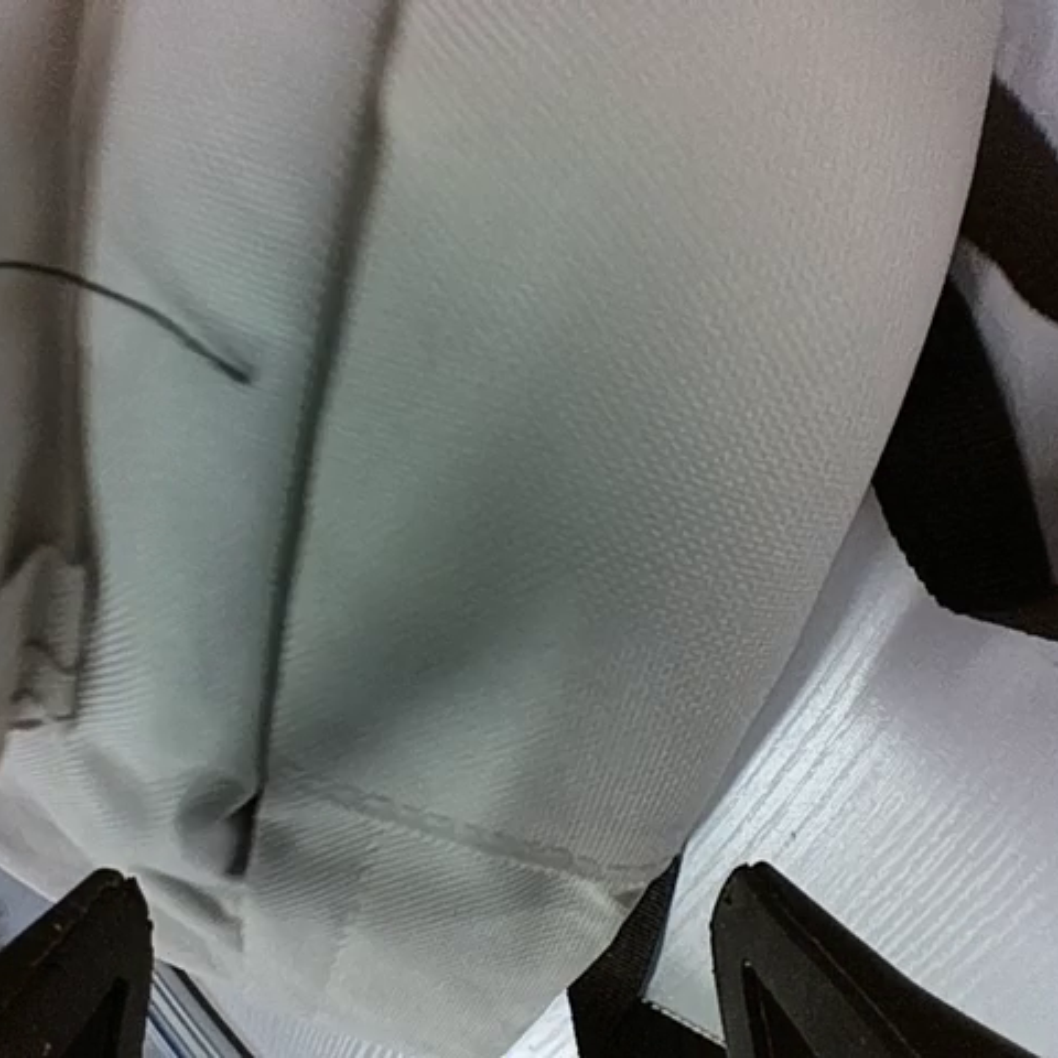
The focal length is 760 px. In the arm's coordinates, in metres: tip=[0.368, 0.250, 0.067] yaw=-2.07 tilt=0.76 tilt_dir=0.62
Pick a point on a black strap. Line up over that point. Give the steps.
Black strap: at (951, 479)
Spot straight below the gripper: (671, 739)
Offset right in the image ≈ 0.050 m
Offset up in the image ≈ 0.057 m
Image right, in the arm's axes = (cos(yaw), sin(yaw)) = (cos(-2.07), sin(-2.07)) = (-0.479, -0.878)
Image up, in the arm's axes = (-sin(yaw), cos(yaw)) = (0.878, -0.479)
Move = offset right * image right + offset up * image up = 0.050 * (-0.479, -0.878) + 0.057 * (0.878, -0.479) = (0.026, -0.071) m
New position = tip + move = (0.368, 0.250) + (0.026, -0.071) = (0.394, 0.179) m
Length of the move = sqrt(0.026^2 + (-0.071)^2) = 0.076 m
Lined up to begin with (within 0.02 m)? 0.076 >= 0.02, so no
